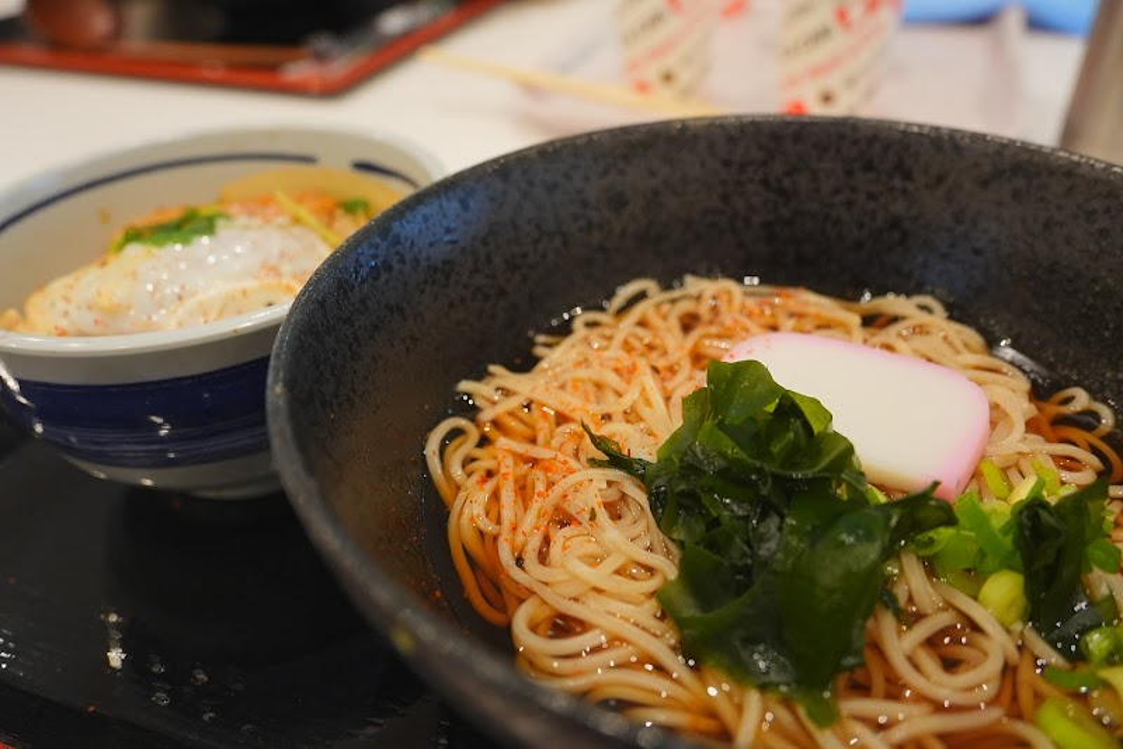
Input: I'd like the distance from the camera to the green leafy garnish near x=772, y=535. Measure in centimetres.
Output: ~28 cm
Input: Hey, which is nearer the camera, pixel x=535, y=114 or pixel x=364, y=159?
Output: Pixel x=364, y=159
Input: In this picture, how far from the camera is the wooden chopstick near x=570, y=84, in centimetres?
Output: ~57 cm
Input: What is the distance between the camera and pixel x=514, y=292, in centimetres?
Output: ~37 cm
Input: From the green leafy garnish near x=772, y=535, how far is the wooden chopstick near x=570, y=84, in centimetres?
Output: ~34 cm
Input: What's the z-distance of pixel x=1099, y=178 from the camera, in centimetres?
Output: ~33 cm
